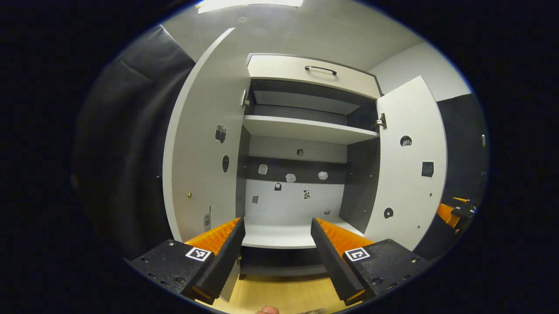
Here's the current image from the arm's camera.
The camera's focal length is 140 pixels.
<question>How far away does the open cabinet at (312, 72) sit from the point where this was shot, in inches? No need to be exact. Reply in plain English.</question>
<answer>It's 14 in away.</answer>
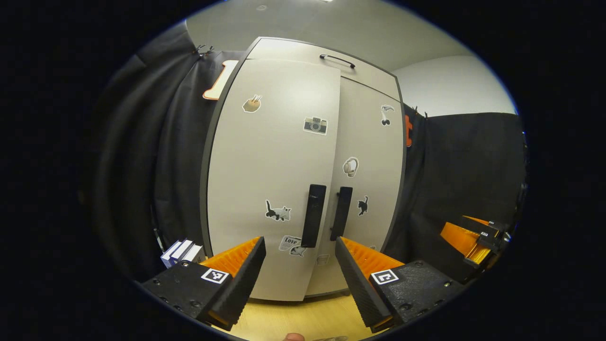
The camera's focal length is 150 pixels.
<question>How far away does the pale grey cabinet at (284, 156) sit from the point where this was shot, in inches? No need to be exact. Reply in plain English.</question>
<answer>It's 10 in away.</answer>
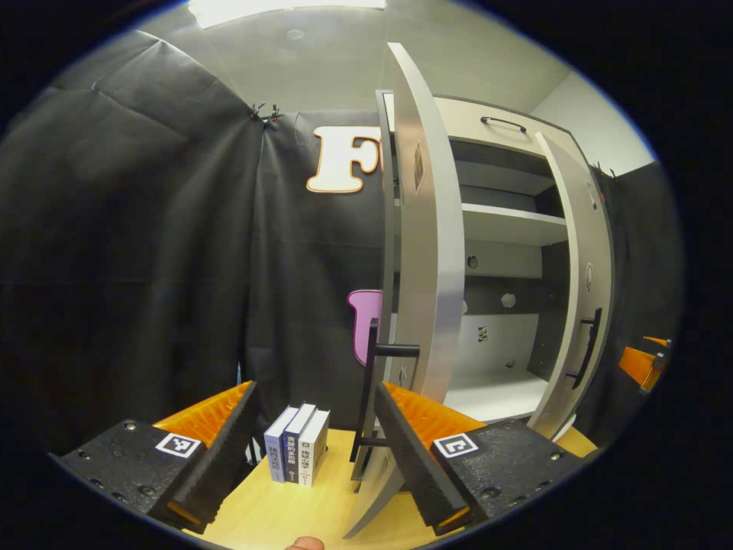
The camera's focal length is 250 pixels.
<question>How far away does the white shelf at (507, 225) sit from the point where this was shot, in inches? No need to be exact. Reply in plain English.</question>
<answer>It's 18 in away.</answer>
